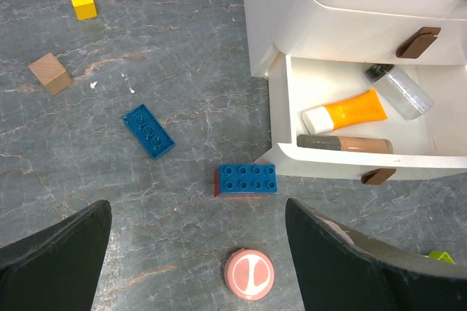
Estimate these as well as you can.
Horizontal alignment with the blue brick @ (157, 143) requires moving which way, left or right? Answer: left
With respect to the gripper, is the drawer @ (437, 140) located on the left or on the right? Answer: right
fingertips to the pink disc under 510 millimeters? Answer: Yes.
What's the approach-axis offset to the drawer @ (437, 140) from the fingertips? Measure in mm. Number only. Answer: 201
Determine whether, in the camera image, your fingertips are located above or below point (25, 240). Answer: Above.
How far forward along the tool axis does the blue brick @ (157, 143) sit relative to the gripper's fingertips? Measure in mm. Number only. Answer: 175
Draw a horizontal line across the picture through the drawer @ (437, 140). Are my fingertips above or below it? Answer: Below.
